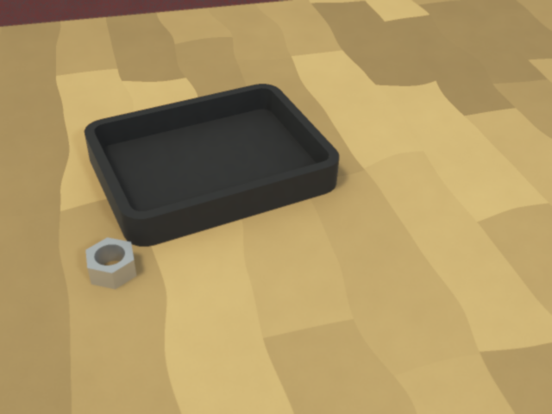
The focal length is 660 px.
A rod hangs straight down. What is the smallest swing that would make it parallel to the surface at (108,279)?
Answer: about 0 deg
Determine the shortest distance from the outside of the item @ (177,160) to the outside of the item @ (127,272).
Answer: about 8 mm
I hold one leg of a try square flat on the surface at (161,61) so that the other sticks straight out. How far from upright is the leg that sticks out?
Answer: about 0 deg
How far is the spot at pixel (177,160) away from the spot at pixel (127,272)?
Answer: about 84 mm
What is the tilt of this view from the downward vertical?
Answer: about 49 deg
